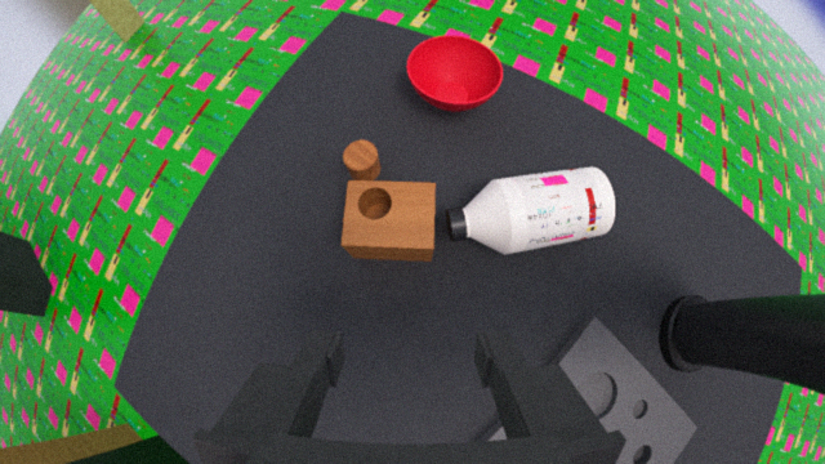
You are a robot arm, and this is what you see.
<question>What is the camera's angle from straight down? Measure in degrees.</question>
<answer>15</answer>
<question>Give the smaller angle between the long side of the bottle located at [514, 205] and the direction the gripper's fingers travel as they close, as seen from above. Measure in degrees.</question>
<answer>10</answer>
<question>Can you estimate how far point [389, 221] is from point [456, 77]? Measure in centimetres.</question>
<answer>21.5</answer>
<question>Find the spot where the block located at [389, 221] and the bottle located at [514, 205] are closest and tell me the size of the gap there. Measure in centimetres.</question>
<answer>1.1</answer>
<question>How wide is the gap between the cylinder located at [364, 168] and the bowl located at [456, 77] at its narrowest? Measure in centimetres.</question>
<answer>7.1</answer>
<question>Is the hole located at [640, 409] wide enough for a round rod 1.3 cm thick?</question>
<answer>yes</answer>
